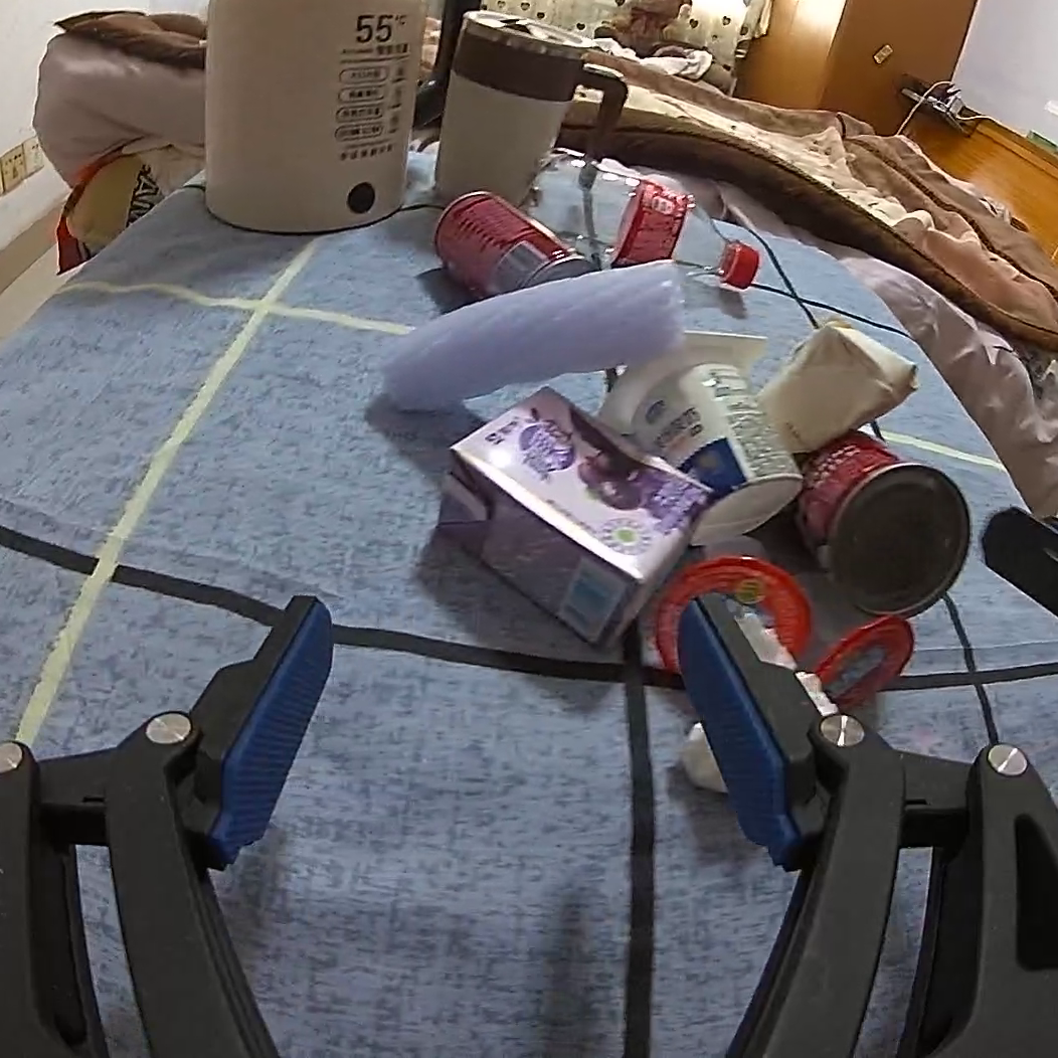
Farther one, the mug @ column 519, row 74 or the white tissue @ column 620, row 315? Answer: mug
For the white tissue @ column 620, row 315, is its width over 1 centimetre? Answer: Yep.
